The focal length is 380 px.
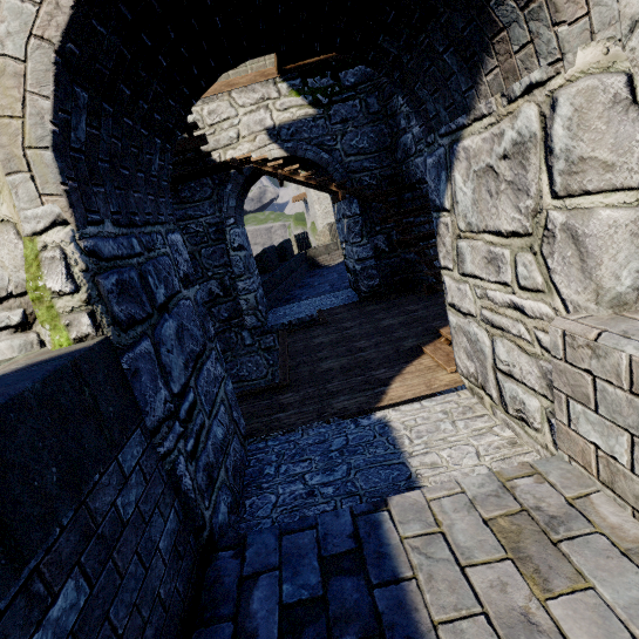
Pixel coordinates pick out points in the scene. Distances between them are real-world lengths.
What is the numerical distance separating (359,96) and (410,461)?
8.86 m

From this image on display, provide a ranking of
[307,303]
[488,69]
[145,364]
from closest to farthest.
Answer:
[145,364]
[488,69]
[307,303]

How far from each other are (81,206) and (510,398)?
380cm

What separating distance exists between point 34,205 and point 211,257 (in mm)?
8125

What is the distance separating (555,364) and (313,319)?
825cm

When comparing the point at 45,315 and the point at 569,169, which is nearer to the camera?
the point at 45,315

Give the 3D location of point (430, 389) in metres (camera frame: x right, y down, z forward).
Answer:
(1.44, 0.93, 4.97)

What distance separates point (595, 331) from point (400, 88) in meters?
2.99

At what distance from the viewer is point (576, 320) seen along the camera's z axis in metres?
2.38

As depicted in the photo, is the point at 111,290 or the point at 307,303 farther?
the point at 307,303

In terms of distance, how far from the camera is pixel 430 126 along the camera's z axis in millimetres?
3824

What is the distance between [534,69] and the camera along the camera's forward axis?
2.36 meters

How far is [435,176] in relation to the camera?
13.3 feet

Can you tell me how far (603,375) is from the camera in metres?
2.15

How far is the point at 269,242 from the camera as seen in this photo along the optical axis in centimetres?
7915

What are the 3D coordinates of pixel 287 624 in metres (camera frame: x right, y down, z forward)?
(-0.18, 1.68, 2.00)

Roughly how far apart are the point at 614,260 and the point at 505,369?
158 cm

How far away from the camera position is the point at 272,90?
9162 mm

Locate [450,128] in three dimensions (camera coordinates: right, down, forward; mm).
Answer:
(1161, -1702, 3490)

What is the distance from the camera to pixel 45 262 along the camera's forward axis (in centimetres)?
196

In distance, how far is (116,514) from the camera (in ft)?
5.70

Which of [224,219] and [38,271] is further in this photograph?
[224,219]

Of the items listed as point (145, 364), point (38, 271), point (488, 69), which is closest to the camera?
point (38, 271)
